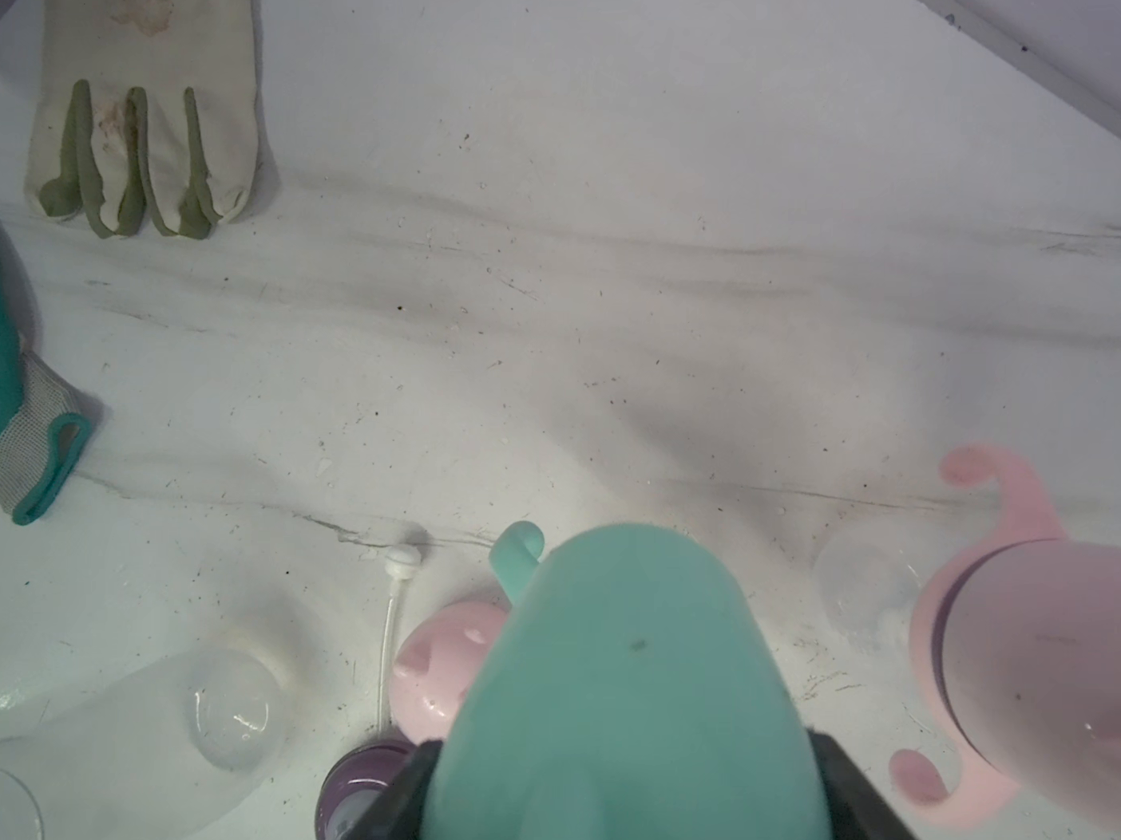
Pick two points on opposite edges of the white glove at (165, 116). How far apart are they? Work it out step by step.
True size ≈ 14.0 cm
Endpoints: (36, 116), (255, 116)
Size in pixels = 255 − 36 = 219 px
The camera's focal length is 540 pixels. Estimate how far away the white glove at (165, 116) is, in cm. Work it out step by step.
Depth = focal length × true size ÷ size in pixels = 540 × 14.0 ÷ 219 = 34.5 cm
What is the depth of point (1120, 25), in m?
0.293
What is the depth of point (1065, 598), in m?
0.134
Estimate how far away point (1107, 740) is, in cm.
11.9
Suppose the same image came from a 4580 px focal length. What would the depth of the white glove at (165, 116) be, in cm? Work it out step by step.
Depth = focal length × true size ÷ size in pixels = 4580 × 14.0 ÷ 219 = 292.8 cm
